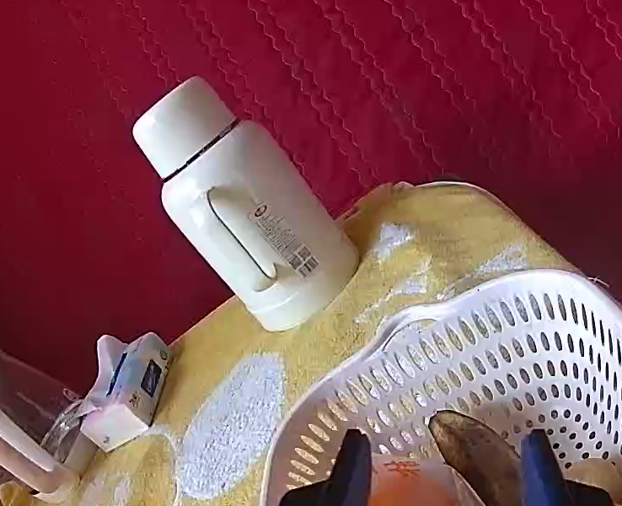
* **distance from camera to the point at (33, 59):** 37 inches
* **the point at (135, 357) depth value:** 23 inches
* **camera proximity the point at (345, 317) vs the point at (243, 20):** the point at (345, 317)
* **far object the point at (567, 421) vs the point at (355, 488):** the point at (567, 421)
